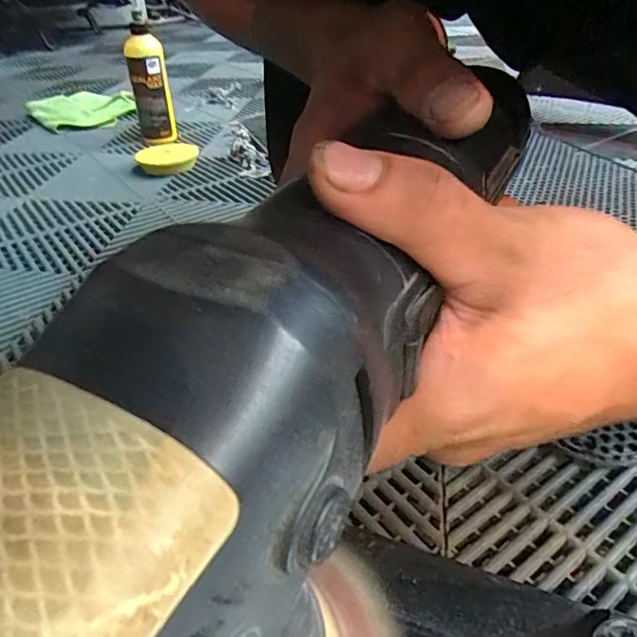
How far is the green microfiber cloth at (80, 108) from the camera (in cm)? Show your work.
Endpoints: (29, 115), (135, 104)
Physical size ~ 22.6 cm
Size in pixels = sqrt((135 - 29)**2 + (115 - 104)**2) = 107 px
Focal length ~ 540 px
Distance from the camera = focal length * physical size / size in pixels = 540 * 22.6 / 107 = 114.1 cm
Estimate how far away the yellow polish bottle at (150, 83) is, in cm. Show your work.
Endpoints: (135, 22), (160, 143)
Physical size ~ 21.5 cm
Size in pixels = sqrt((160 - 135)**2 + (143 - 22)**2) = 124 px
Distance from the camera = focal length * physical size / size in pixels = 540 * 21.5 / 124 = 93.6 cm
